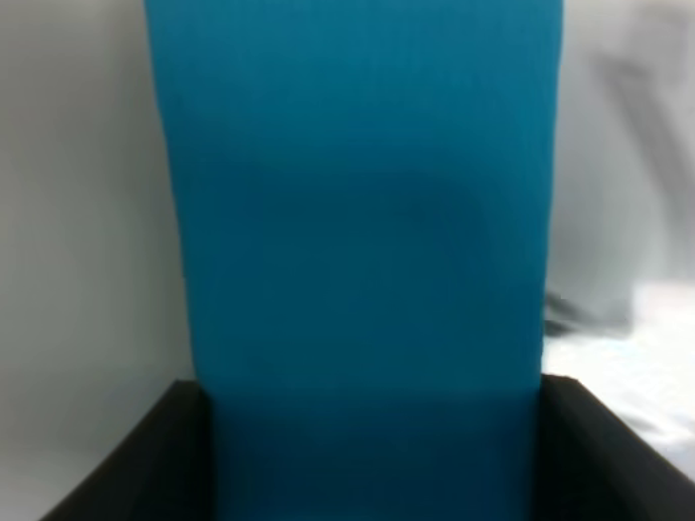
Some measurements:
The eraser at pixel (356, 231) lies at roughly 11 centimeters from the camera.
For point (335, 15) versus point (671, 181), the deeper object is point (671, 181).
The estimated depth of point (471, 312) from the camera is 11 centimeters.
